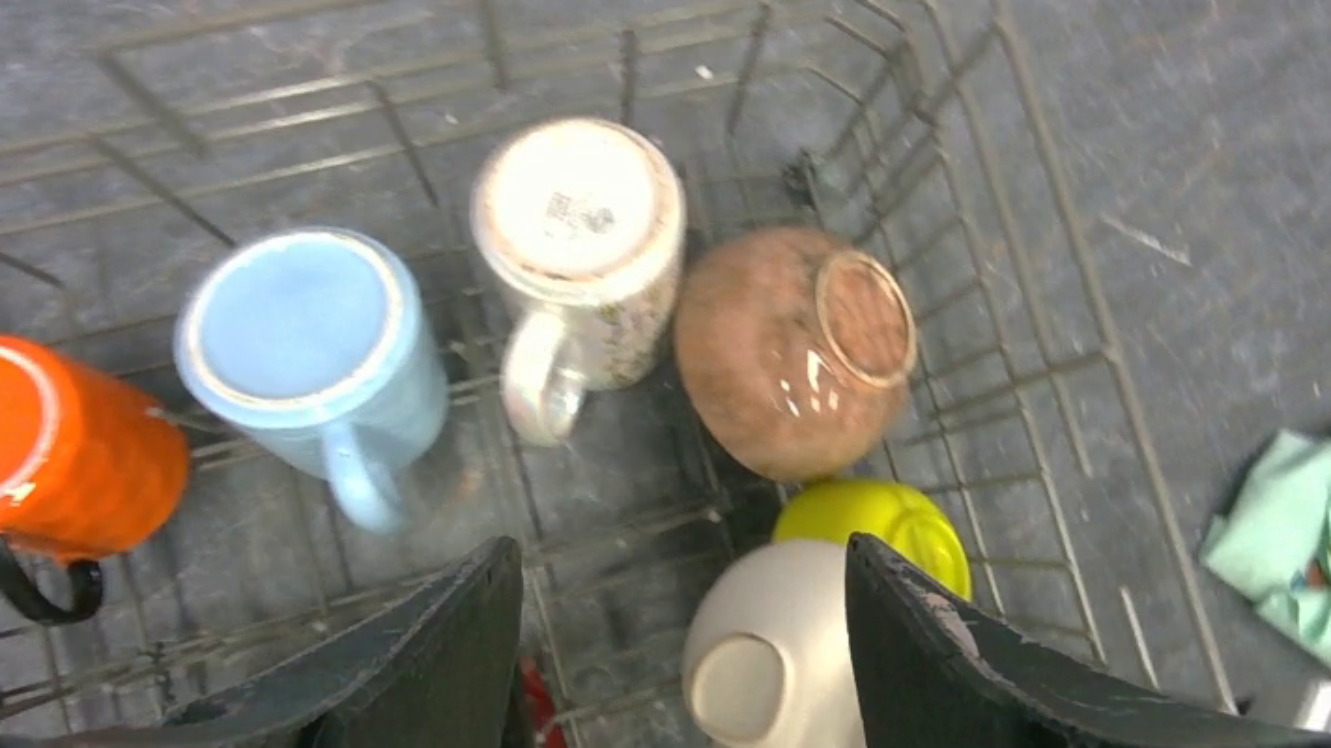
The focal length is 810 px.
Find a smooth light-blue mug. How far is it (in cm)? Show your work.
Pixel: (313, 354)
Edge pixels: (265, 447), (405, 265)
Size in pixels = √((405 - 265)² + (447 - 265)²) = 230 px
True size ≈ 9.9 cm
Depth = focal length × true size / size in pixels = 810 × 9.9 / 230 = 34.9 cm
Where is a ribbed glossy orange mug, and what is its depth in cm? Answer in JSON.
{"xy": [27, 447], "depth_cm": 32.2}
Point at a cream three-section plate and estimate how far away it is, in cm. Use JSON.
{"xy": [784, 709], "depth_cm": 32.5}
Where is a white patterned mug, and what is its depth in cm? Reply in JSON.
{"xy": [578, 223], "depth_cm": 32.7}
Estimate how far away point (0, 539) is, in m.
0.324
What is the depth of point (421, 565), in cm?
45.8
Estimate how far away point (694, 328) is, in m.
0.370
